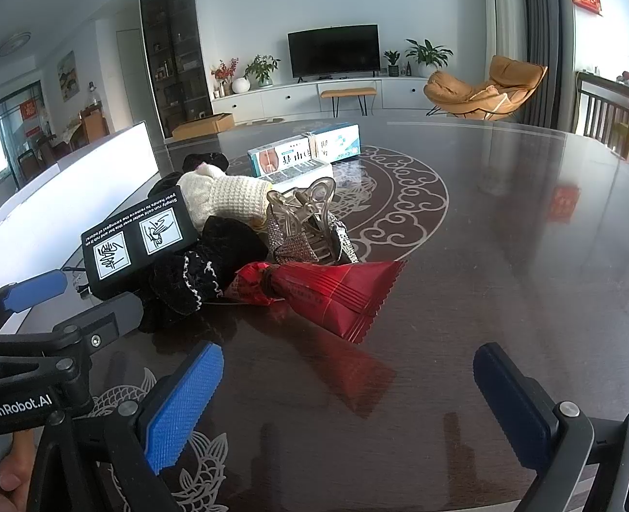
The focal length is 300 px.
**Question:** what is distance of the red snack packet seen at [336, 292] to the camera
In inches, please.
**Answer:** 5.8in.

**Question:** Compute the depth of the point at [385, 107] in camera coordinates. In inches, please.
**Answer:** 102.8in.

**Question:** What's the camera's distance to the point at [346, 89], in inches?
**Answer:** 100.8in.

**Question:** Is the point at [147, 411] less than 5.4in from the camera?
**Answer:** Yes.

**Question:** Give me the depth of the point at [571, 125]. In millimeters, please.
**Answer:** 1640mm.

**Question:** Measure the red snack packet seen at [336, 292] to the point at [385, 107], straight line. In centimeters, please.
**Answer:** 295.3cm.

